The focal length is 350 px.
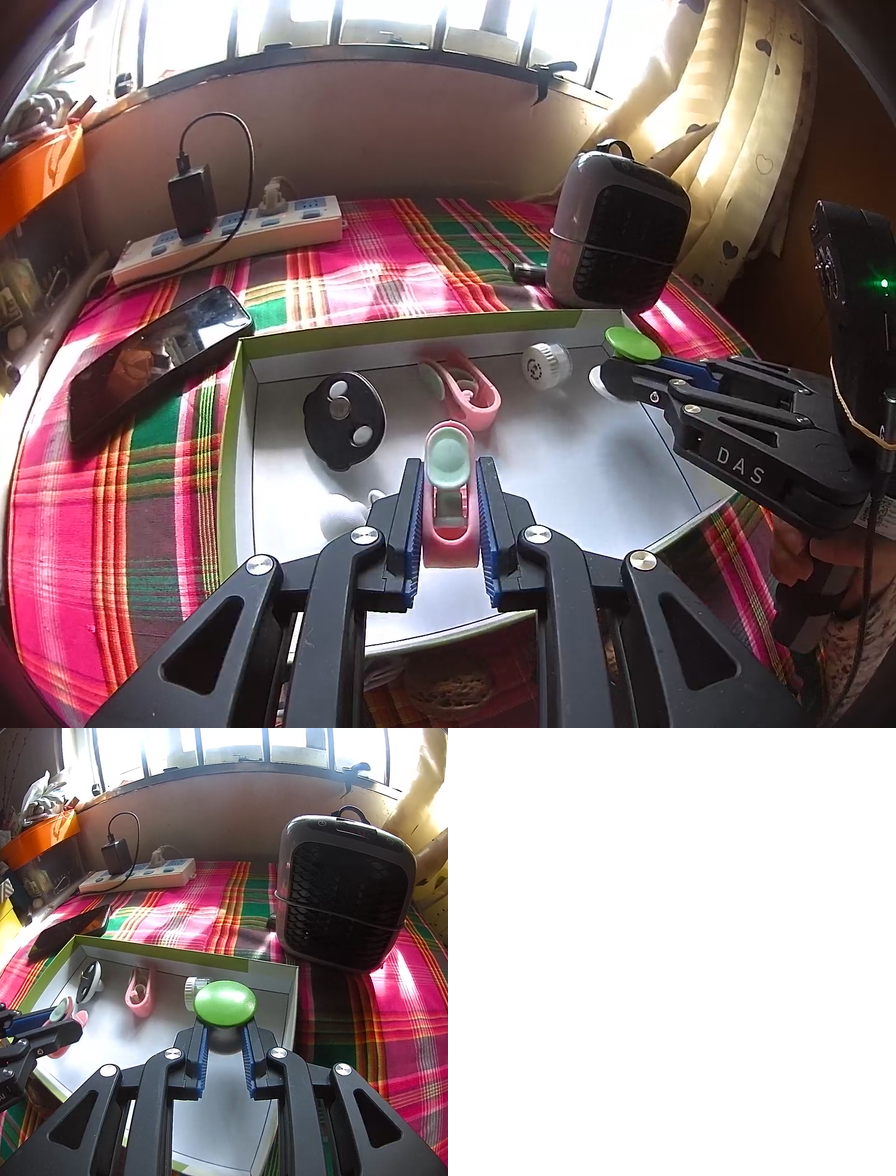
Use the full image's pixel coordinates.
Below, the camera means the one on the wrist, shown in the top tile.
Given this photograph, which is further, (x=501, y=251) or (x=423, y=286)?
(x=501, y=251)

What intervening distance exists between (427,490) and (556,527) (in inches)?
3.21

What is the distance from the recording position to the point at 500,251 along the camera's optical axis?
12.99 inches

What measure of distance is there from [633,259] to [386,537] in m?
0.257

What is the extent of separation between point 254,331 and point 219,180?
312mm

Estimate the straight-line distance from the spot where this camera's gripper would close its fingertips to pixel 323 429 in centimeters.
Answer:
6.1

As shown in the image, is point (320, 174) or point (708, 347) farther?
point (320, 174)

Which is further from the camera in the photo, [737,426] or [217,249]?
[217,249]

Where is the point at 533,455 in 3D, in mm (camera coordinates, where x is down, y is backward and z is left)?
(39, -174, -45)

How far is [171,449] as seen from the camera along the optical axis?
0.464ft

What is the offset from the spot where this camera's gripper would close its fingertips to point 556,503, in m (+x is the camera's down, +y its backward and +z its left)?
(0.026, -0.026, -0.053)

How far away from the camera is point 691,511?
0.156 metres

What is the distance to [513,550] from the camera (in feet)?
0.243

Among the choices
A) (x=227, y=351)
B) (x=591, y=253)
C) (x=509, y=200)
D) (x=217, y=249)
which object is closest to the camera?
(x=227, y=351)

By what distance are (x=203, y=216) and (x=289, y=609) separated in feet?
1.126

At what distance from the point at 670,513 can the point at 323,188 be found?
0.509 meters

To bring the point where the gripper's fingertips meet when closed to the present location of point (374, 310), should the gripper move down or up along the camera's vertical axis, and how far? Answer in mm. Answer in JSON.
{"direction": "up", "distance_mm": 83}

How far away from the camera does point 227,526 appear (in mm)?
98

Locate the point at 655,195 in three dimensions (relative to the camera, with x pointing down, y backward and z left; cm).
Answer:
(-13.6, -19.4, -15.3)

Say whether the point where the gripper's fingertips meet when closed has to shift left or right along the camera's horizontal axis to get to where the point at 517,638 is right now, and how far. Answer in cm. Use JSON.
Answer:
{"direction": "right", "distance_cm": 2.9}

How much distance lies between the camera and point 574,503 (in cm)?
15.8

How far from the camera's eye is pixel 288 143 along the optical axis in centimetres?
33.3

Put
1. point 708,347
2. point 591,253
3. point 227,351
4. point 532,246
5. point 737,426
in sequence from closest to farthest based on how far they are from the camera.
point 737,426 < point 227,351 < point 591,253 < point 708,347 < point 532,246

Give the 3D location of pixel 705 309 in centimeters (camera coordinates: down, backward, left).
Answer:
(-9.0, -34.4, -32.8)

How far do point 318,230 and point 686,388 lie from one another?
1.022ft

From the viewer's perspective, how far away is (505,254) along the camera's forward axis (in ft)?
1.074

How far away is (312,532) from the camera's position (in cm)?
13.0
